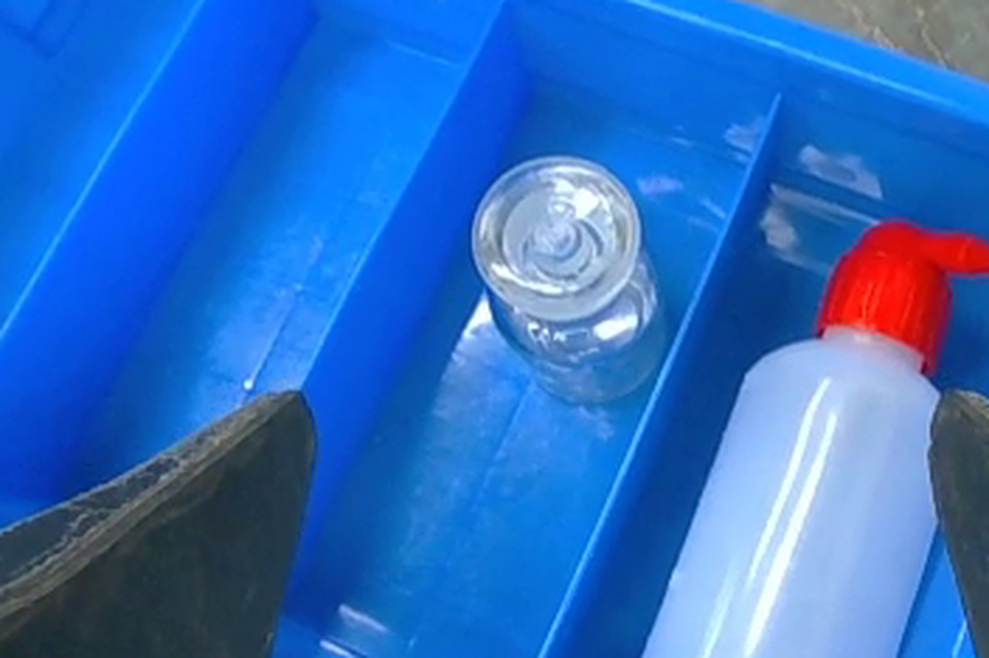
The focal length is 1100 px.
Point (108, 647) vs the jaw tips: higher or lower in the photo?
Lower
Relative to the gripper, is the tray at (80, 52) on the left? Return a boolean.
True
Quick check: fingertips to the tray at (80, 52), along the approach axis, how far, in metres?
About 0.221 metres
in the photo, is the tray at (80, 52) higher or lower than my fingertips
Higher
